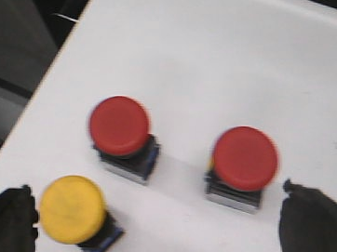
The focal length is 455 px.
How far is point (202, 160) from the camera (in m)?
0.339
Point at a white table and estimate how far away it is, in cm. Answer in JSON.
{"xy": [252, 50], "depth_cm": 37.5}
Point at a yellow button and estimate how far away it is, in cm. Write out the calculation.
Pixel: (73, 207)
Endpoints: (73, 176), (73, 244)
Size in pixels = 244 - 176 = 68 px
True size ≈ 3.7 cm
Depth = focal length × true size / size in pixels = 455 × 3.7 / 68 = 24.8 cm
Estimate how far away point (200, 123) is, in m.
0.352
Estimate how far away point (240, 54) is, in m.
0.374
